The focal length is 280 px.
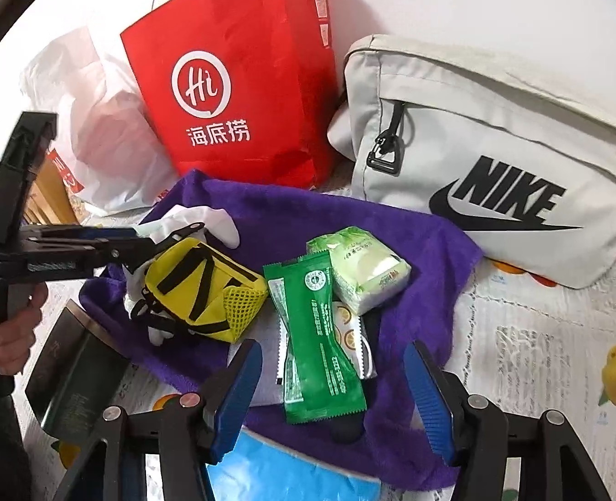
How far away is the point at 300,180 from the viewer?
0.322 m

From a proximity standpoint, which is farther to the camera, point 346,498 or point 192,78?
point 192,78

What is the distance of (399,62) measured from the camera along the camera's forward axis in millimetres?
187

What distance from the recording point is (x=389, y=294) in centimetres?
20.2

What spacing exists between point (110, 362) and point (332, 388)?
0.658ft

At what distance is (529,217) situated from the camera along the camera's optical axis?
0.576 feet

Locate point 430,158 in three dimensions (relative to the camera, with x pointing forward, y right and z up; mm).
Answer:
(203, 96, 75)

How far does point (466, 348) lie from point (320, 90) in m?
0.288

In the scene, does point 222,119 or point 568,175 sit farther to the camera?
point 222,119

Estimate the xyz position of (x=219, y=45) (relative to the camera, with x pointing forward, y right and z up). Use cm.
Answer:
(21.7, -9.3, 20.5)

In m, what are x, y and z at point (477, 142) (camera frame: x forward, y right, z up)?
(0.177, 0.127, 0.086)

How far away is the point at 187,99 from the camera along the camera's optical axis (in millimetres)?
274

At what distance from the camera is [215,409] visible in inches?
2.71

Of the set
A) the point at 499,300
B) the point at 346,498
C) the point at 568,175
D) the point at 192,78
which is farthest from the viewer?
the point at 192,78

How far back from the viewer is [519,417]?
0.057m

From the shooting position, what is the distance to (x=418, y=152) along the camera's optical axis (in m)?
0.208

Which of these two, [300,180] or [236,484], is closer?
[236,484]

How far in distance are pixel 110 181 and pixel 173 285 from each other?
0.251 meters

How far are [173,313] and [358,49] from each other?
0.890 feet

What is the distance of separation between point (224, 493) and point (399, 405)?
0.358ft

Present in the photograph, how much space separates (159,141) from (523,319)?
0.513 m

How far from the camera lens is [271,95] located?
0.249 metres

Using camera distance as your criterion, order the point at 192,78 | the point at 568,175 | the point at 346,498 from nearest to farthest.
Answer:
1. the point at 346,498
2. the point at 568,175
3. the point at 192,78
